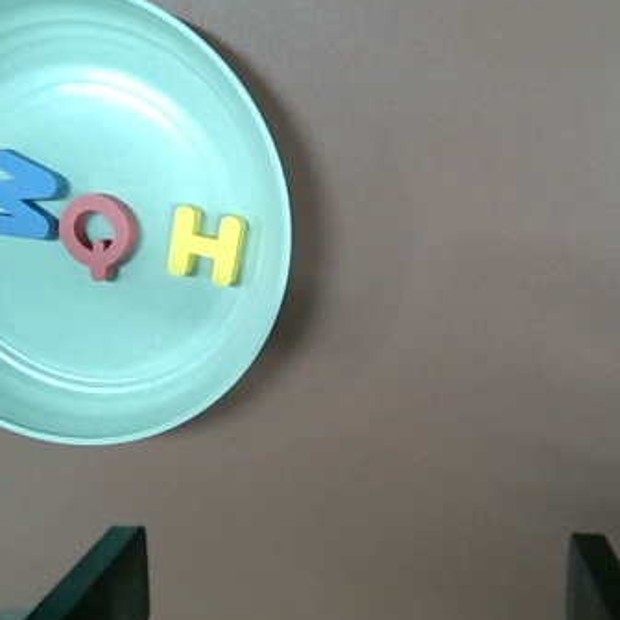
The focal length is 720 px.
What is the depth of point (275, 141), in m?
0.32
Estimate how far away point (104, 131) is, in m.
0.32
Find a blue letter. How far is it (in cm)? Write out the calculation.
Location: (21, 196)
Edges: (20, 236), (31, 160)
Span in pixels = √((31 − 20)² + (236 − 160)²) = 77 px
Actual span ≈ 3.5 cm
Depth = focal length × actual span / span in pixels = 720 × 3.5 / 77 = 32.7 cm
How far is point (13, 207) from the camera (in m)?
0.32
